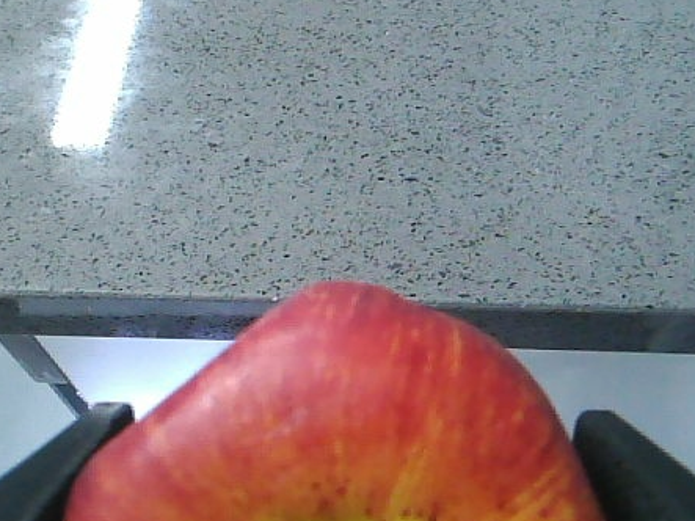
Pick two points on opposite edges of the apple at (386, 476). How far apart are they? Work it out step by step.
Real size ≈ 5.8 cm
Endpoints: (80, 476), (584, 476)
Apparent size = 584 - 80 = 504 px
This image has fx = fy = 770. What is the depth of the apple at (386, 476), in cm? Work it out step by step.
Distance from the camera = focal length · real size / apparent size = 770 · 5.8 / 504 = 8.9 cm
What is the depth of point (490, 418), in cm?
8.8
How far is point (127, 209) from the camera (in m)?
0.349
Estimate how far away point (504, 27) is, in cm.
41.6
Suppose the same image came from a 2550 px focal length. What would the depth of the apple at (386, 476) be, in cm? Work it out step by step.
Distance from the camera = focal length · real size / apparent size = 2550 · 5.8 / 504 = 29.3 cm
